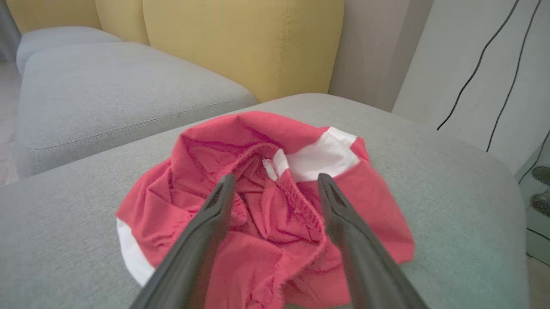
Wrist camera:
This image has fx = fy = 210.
the spot at <434, 47> farther than the spot at <310, 149> by:
24.5 inches.
estimated depth of the spot at <492, 193>:
11.2 inches.
estimated depth of the spot at <137, 228>:
5.2 inches.
the spot at <361, 78> depth estimate:
30.2 inches.
real distance the spot at <361, 78> to the spot at <137, 228>:
32.8 inches.
